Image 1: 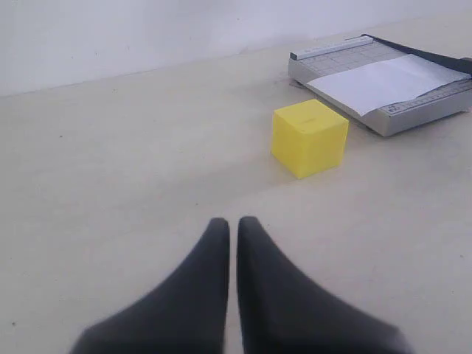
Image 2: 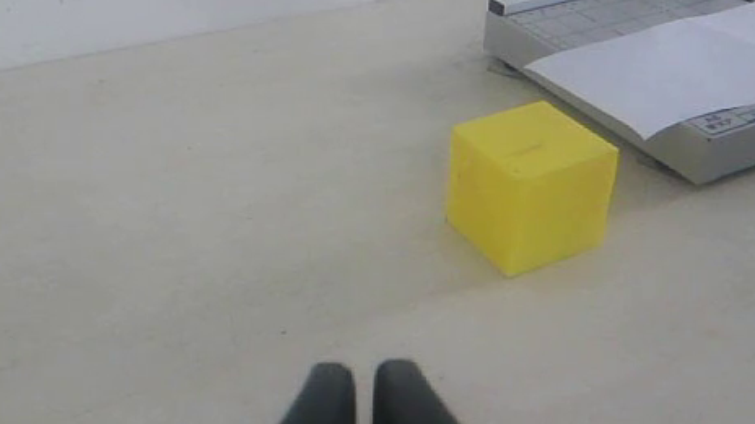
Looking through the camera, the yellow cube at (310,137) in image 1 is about 37.0 centimetres away.
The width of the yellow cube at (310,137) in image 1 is 9.0 centimetres.
